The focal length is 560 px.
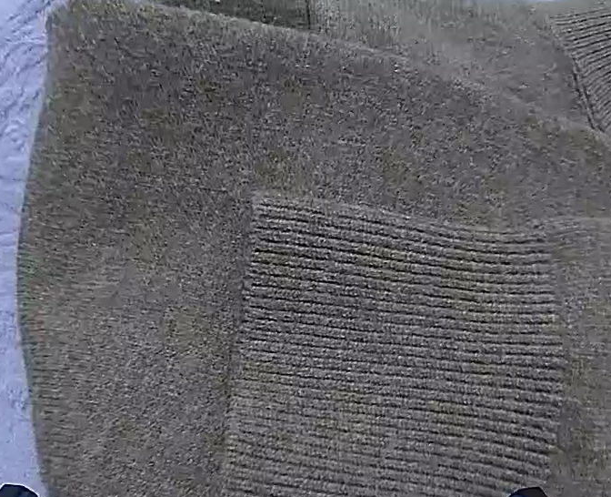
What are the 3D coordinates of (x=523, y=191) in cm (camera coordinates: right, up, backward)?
(5.6, 1.6, -13.6)

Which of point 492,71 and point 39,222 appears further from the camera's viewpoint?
point 492,71

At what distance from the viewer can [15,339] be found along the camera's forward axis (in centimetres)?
12.4

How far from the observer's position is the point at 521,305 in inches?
5.01

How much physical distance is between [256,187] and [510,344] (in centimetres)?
6.8

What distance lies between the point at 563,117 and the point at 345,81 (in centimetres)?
6.6

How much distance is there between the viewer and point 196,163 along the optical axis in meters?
0.124

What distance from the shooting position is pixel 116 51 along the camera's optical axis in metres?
0.125

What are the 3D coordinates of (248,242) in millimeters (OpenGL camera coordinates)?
(-12, 1, -120)

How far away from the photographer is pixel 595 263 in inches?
5.32

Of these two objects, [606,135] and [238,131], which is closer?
[238,131]

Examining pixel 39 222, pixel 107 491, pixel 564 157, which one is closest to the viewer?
pixel 107 491

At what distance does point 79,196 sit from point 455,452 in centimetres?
10.2

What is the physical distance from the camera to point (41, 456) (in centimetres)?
10.4

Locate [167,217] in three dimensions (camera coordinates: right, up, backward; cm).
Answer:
(-3.0, 0.7, -12.1)

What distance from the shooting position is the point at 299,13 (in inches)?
5.53

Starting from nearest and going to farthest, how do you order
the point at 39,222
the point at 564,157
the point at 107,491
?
1. the point at 107,491
2. the point at 39,222
3. the point at 564,157

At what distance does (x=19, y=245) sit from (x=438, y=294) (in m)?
0.099

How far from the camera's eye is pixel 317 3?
0.466 feet

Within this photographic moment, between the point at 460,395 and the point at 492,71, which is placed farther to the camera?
the point at 492,71

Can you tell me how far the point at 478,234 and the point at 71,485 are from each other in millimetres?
108

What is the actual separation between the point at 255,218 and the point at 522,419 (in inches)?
2.99

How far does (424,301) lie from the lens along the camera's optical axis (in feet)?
0.403
